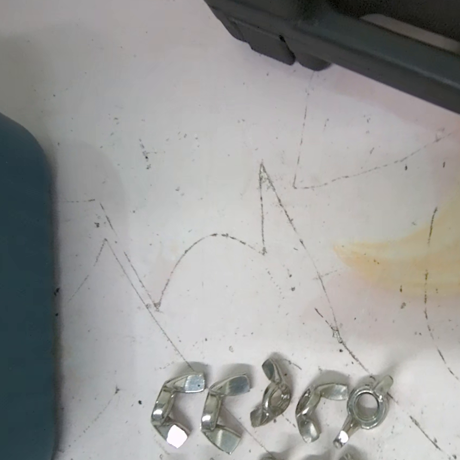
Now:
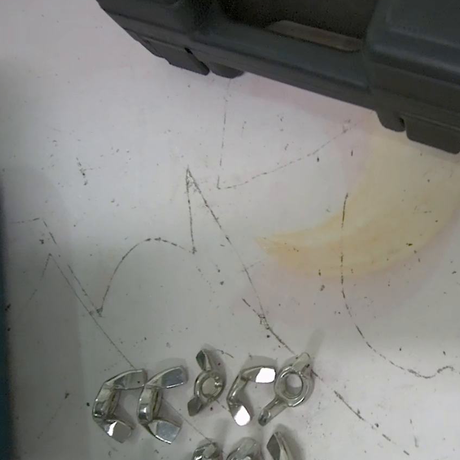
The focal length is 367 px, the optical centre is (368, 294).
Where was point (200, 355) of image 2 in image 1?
[266, 364]
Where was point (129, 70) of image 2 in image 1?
[202, 50]
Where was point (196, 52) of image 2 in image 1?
[290, 41]
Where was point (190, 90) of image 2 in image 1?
[268, 78]
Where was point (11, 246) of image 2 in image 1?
[63, 226]
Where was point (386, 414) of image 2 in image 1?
out of view
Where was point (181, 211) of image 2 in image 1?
[252, 208]
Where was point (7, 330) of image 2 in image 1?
[55, 315]
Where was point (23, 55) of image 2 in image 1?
[86, 23]
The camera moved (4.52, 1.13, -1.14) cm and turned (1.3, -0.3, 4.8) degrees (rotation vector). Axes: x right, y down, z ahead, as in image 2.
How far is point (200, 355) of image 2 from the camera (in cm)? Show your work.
Same point in image 1: (266, 364)
Lens distortion: small
With the camera's turn undone = (266, 364) rotated by (-1.3, 0.3, -4.8) degrees = (274, 381)
Shift in x = 274 − 200 = 74 px
Pixels from centre = 274 − 368 = -94 px
Depth = (focal length × move right − pixels from centre × move ahead) ÷ shift = (367 × 4.52 − (-94) × (-1.14)) ÷ 74 = (1658.84 − 107.16) ÷ 74 = 1551.68 ÷ 74 = 21.0 cm
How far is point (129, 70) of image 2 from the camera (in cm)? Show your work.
Same point in image 1: (202, 50)
Lens distortion: small, but non-square pixels can throw off triangulation
Depth by eye ≈ 24.2 cm
